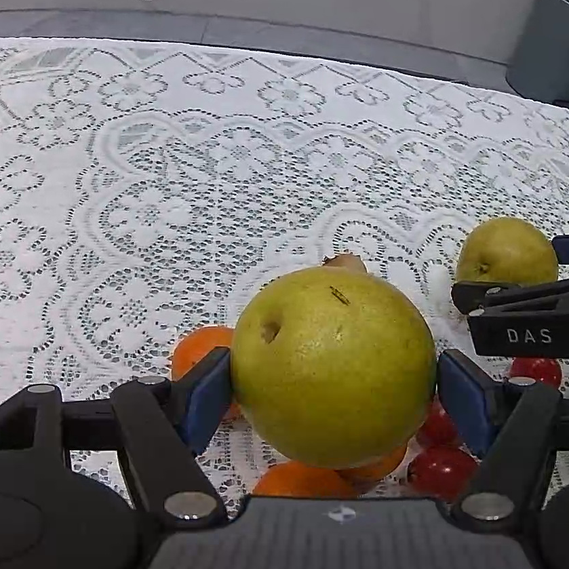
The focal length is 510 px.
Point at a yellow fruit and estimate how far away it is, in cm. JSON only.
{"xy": [332, 352], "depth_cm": 12.2}
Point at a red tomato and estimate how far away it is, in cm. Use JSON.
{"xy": [438, 472], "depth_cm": 21.0}
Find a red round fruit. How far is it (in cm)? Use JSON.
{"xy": [438, 432], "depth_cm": 22.8}
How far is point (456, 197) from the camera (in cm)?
38.8
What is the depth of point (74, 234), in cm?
28.1
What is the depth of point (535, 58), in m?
1.43
